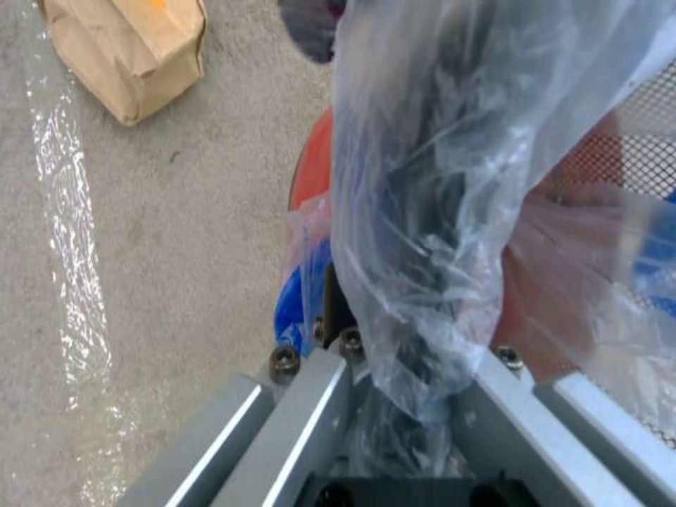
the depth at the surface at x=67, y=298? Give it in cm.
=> I'd estimate 35.7cm.
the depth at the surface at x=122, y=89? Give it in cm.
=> I'd estimate 34.3cm.
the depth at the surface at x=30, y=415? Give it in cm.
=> I'd estimate 34.7cm.
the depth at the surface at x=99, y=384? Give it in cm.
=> I'd estimate 36.8cm.
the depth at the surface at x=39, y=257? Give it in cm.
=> I'd estimate 34.8cm.
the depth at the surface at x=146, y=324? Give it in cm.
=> I'd estimate 38.3cm.
